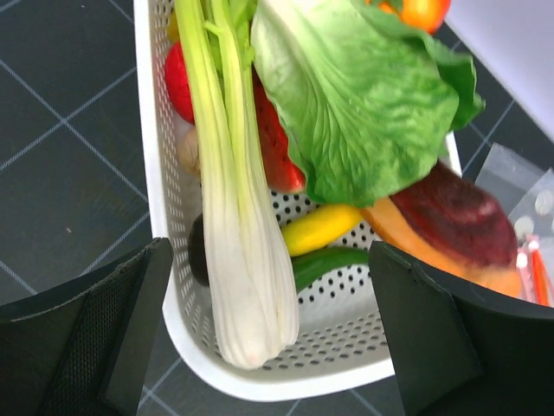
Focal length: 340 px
(1) Should a centred tool travel away from or towards the right side of the frame to grab the leafy green lettuce?
A: away from
B: towards
Solution: B
(2) Suppose another picture is butted against this photo's right edge. Is the leafy green lettuce nearer that shared border than the opposite edge?
A: yes
B: no
Solution: A
